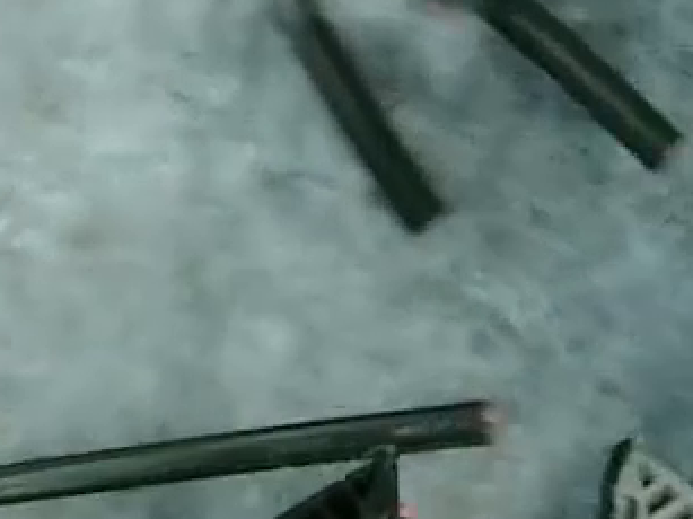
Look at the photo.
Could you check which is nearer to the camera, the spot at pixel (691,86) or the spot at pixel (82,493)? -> The spot at pixel (691,86) is closer to the camera.
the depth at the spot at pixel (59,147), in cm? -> It's roughly 13.6 cm from the lens.
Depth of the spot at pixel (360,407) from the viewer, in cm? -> Somewhere near 12.9 cm.
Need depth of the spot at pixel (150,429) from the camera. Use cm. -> That's 14.1 cm.
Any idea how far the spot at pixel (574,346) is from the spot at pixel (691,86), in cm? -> 3.2 cm or so.
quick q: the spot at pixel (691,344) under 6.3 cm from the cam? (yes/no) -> no
